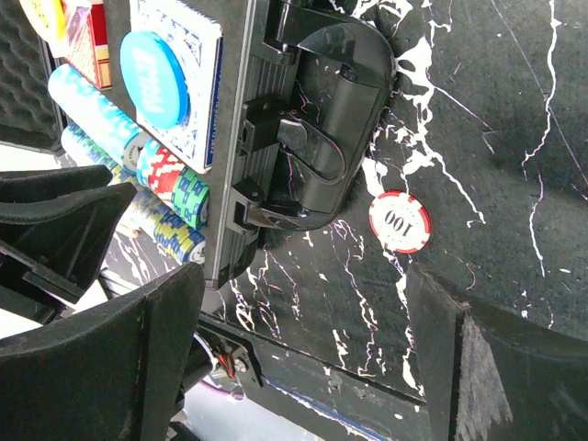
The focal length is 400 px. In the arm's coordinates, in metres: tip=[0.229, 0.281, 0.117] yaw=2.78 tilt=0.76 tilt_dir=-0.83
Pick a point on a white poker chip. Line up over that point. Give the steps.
White poker chip: pixel (399, 220)
Spot straight below the gripper: (427, 180)
Gap right in the picture ≈ -0.013 m
Gap up in the picture ≈ -0.028 m
Picture right, in the arm's axes = (cos(yaw), sin(yaw)) = (cos(2.78), sin(2.78)) = (-0.935, 0.354)
Picture up, in the arm's axes = (-sin(yaw), cos(yaw)) = (-0.354, -0.935)
Move = gap right · picture right + gap up · picture up = -0.013 · (-0.935, 0.354) + (-0.028) · (-0.354, -0.935) = (0.022, 0.022) m
Target = tip + move = (0.229, 0.281) + (0.022, 0.022) = (0.251, 0.303) m
Length of the move = √(0.022² + 0.022²) = 0.031 m
Lined up to begin with (within 0.02 m)? 0.031 ≥ 0.02, so no
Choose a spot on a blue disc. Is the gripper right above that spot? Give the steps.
Blue disc: pixel (152, 75)
Spot straight below the gripper: (427, 180)
Gap right in the picture ≈ -0.121 m
Gap up in the picture ≈ 0.052 m
Picture right, in the arm's axes = (cos(yaw), sin(yaw)) = (cos(2.78), sin(2.78)) = (-0.935, 0.354)
Picture up, in the arm's axes = (-sin(yaw), cos(yaw)) = (-0.354, -0.935)
Move = gap right · picture right + gap up · picture up = -0.121 · (-0.935, 0.354) + 0.052 · (-0.354, -0.935) = (0.095, -0.091) m
Target = tip + move = (0.229, 0.281) + (0.095, -0.091) = (0.324, 0.190) m
Length of the move = √(0.095² + (-0.091)²) = 0.132 m
Lined up (within 0.02 m)? 0.132 ≥ 0.02, so no
